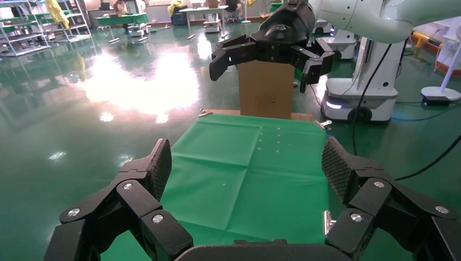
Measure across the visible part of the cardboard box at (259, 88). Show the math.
Real size ~ 39.8 cm
Endpoints: (239, 87), (292, 91)
Size in pixels = sqrt((292 - 239)**2 + (91 - 87)**2) = 53 px
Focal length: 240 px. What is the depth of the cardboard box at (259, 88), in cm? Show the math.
Distance = focal length * real size / size in pixels = 240 * 39.8 / 53 = 180.2 cm
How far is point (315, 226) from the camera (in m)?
0.65
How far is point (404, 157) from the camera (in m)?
1.82
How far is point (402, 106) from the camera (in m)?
2.49
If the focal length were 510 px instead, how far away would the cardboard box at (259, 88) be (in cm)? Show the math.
Distance = focal length * real size / size in pixels = 510 * 39.8 / 53 = 383.0 cm
